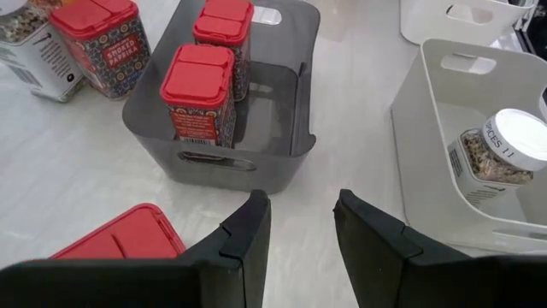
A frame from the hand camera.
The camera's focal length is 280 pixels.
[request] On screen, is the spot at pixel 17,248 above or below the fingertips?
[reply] Below
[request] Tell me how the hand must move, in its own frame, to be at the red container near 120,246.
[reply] Left by 9.9 cm; down by 4.6 cm; forward by 3.3 cm
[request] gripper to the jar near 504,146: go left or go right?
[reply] Right
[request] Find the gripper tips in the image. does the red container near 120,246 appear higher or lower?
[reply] Lower
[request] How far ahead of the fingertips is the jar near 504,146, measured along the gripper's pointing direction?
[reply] ~7.7 cm
